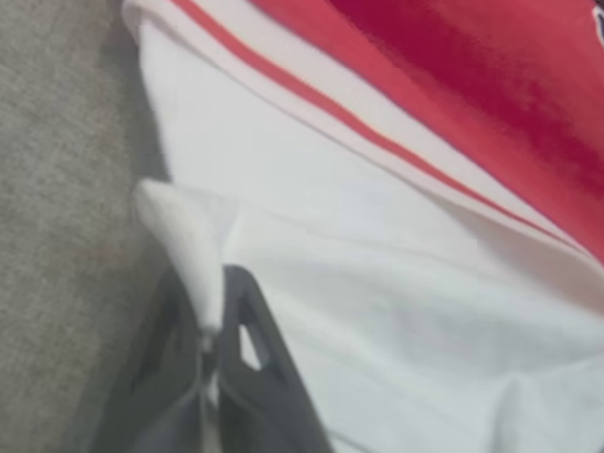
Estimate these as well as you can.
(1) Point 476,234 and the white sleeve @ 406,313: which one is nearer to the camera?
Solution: white sleeve @ 406,313
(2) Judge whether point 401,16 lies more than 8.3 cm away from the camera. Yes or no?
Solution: yes
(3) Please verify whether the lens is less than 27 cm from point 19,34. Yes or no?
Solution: yes
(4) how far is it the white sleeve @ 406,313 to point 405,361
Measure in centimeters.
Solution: 1.0
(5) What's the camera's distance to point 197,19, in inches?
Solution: 5.2
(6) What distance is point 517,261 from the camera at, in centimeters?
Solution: 16.1
